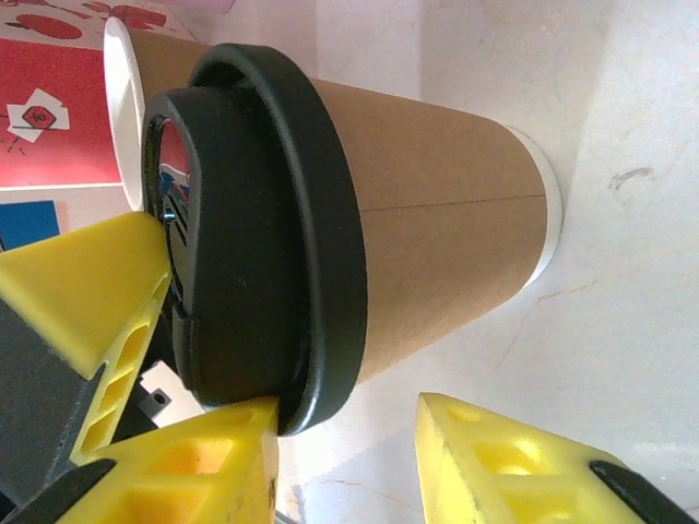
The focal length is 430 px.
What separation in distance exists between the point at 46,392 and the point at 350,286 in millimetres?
78

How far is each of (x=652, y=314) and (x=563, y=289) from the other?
2.4cm

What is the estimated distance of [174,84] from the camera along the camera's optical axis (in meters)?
0.179

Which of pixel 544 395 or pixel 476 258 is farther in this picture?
pixel 544 395

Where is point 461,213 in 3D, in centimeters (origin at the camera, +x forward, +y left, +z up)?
(9.5, -2.5, 1.1)

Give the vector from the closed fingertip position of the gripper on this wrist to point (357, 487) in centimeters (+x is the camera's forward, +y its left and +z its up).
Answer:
(16.7, -0.5, -10.4)

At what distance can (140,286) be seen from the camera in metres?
0.103

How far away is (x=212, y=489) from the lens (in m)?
0.058

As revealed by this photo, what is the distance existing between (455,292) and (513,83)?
0.077 meters

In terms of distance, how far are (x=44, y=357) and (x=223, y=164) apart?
66 millimetres

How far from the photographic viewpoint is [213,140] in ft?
0.233

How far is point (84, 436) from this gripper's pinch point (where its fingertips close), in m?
0.063

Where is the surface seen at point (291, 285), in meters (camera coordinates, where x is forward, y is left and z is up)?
(0.076, 0.010, -0.004)

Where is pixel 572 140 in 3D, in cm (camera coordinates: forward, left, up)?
(12.1, -6.4, 3.5)

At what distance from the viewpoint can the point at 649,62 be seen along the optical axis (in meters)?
0.103

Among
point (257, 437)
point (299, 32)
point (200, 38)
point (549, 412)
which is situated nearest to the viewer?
point (257, 437)

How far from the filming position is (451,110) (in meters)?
0.117

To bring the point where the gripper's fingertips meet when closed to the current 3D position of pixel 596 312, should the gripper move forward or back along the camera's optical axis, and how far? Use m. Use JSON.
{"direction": "forward", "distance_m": 0.029}

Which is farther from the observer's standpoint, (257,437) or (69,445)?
(69,445)

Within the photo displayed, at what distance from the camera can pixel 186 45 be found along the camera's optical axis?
19.5cm

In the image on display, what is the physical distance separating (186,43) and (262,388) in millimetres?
180

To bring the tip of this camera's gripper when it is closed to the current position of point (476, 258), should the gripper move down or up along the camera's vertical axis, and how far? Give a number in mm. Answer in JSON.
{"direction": "up", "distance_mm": 35}

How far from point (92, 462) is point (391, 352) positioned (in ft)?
0.183

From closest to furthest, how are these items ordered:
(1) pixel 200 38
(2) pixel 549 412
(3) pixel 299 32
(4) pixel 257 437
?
1. (4) pixel 257 437
2. (2) pixel 549 412
3. (3) pixel 299 32
4. (1) pixel 200 38

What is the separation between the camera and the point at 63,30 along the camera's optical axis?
0.296m

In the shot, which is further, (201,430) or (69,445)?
(69,445)

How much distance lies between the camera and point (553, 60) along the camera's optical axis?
0.122 m
